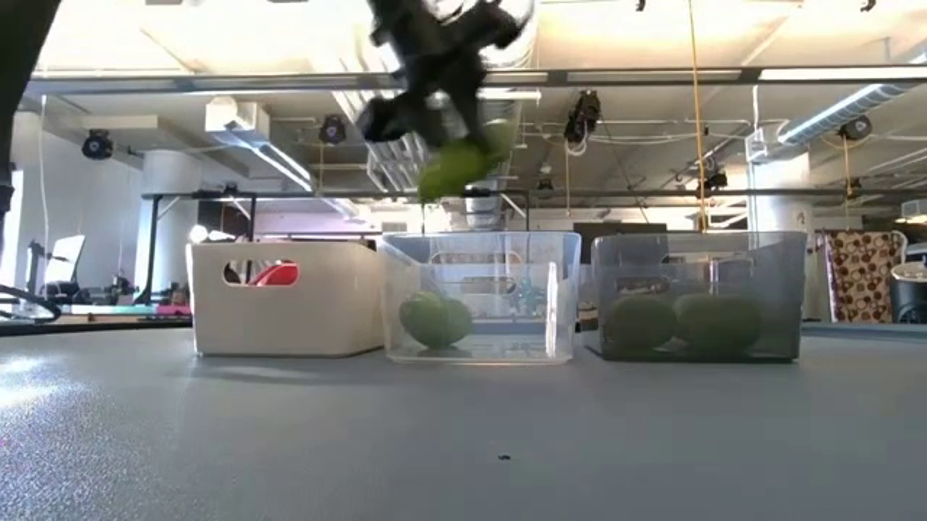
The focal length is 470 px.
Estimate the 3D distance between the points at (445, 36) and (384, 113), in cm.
9.6
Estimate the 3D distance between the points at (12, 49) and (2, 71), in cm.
2.0
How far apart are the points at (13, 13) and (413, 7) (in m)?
0.325
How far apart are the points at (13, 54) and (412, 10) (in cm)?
33.5
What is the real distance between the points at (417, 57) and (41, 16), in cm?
32.8
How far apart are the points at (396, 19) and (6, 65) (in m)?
0.324
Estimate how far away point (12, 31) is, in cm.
38.7
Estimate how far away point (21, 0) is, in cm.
38.7
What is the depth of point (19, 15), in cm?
39.0
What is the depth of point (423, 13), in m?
0.432
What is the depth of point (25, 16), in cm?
39.5
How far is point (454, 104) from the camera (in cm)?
41.9
